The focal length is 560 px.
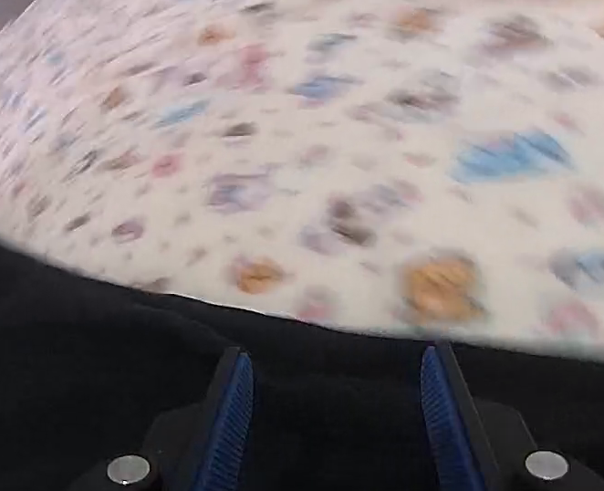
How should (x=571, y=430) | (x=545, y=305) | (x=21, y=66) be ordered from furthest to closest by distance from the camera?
(x=21, y=66) → (x=545, y=305) → (x=571, y=430)

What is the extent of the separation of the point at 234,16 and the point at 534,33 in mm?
281

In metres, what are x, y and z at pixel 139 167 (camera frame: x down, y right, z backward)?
(-0.054, -0.115, -0.384)

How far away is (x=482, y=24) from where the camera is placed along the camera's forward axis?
0.294 metres

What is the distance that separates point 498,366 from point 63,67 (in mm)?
733

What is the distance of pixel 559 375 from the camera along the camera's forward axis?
0.151 meters

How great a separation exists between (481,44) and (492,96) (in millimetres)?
50

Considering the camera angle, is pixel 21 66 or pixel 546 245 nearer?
pixel 546 245

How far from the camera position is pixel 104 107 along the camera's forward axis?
512 mm

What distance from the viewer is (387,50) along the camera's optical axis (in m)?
0.318

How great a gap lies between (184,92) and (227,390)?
1.207 feet

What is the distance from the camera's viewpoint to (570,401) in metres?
0.144

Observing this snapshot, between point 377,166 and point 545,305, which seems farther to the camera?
point 377,166

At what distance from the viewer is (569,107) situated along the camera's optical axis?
224 millimetres

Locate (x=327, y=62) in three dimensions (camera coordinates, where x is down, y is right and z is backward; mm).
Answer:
(-114, 15, -340)

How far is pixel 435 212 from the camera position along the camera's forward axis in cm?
22.5

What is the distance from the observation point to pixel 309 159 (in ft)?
0.955

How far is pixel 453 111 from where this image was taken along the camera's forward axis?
0.853 ft

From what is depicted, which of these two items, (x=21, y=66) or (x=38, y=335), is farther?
(x=21, y=66)

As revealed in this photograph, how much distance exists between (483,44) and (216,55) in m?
0.233

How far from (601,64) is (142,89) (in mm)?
390

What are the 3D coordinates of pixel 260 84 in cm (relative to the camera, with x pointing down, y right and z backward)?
(-10.7, -2.8, -36.5)

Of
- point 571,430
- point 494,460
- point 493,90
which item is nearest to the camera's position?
point 494,460
